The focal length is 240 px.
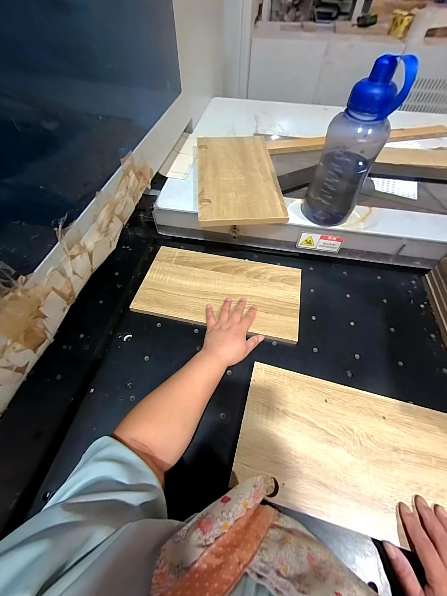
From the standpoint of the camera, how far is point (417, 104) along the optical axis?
1.690 m

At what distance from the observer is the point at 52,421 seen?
42.9 centimetres

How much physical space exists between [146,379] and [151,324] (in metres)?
0.120

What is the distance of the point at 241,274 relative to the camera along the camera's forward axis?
587 mm

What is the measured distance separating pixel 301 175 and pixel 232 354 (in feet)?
1.587

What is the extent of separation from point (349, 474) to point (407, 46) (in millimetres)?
2376

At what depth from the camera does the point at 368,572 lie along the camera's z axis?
0.323m

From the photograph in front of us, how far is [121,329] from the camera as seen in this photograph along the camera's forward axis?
527 millimetres

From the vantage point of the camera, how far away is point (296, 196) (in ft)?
2.002

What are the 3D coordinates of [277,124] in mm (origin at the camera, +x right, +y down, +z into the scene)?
(189, -609, 854)

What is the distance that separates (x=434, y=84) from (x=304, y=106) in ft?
4.735

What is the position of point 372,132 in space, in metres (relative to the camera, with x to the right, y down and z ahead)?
(0.255, -0.285, 0.418)

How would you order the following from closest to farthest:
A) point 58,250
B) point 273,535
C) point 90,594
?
point 90,594, point 273,535, point 58,250

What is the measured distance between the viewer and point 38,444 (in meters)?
0.410

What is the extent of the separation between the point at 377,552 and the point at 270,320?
37.0 centimetres

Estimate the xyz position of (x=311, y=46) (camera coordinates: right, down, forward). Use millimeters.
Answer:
(571, -1628, 1577)

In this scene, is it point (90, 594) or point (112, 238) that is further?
point (112, 238)

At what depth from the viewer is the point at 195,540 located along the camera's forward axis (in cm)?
20.6

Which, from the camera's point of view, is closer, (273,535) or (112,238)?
(273,535)

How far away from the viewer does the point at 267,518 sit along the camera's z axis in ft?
0.869

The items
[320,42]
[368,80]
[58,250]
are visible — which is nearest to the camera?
[58,250]

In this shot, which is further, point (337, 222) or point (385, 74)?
point (337, 222)

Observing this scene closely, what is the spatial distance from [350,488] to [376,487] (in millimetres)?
39
